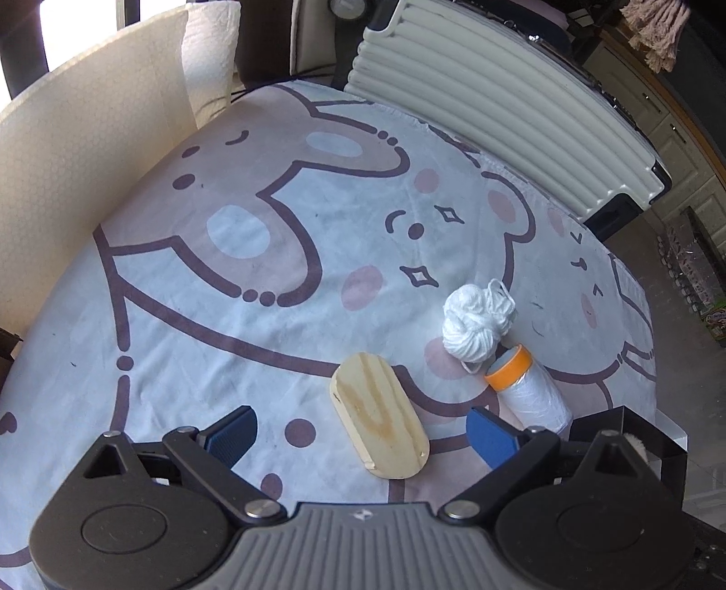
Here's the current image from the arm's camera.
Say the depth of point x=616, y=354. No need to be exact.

36 centimeters

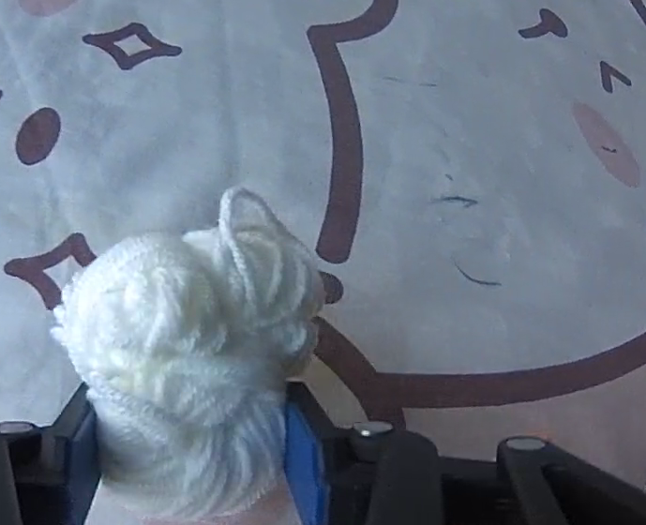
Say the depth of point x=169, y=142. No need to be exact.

24 centimeters

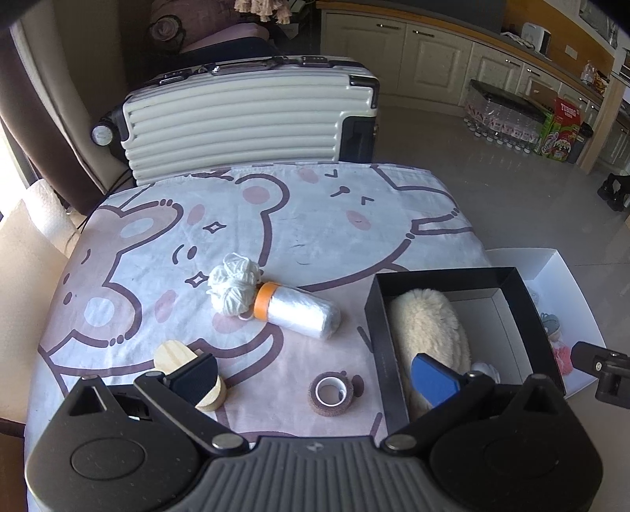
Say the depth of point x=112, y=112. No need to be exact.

36 centimeters

